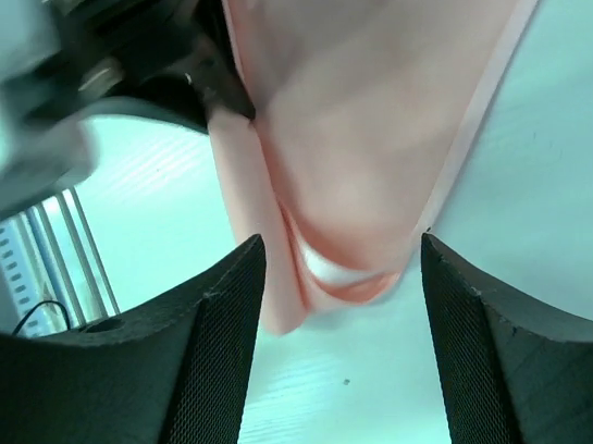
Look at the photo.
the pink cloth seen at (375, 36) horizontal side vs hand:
right
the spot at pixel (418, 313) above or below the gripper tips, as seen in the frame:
below
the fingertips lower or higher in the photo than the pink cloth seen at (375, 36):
lower
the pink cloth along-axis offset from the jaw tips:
118 millimetres
